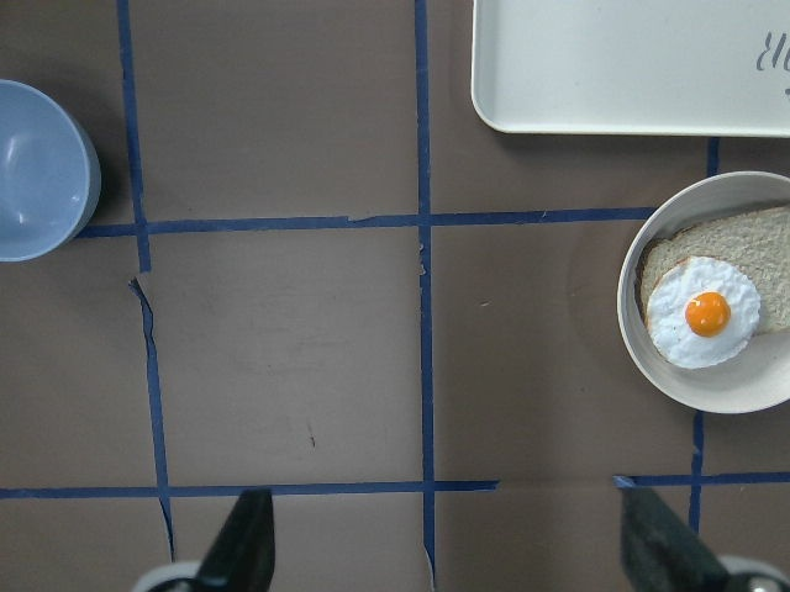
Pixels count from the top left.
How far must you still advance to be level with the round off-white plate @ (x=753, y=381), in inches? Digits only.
12.9
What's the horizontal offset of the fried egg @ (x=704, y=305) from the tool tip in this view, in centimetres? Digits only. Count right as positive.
23.0
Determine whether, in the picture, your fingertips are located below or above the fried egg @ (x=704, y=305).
below
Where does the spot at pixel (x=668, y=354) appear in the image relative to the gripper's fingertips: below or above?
above
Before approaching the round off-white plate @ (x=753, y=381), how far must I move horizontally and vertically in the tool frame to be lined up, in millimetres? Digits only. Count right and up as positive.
(289, -51)
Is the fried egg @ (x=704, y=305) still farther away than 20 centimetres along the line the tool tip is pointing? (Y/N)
Y
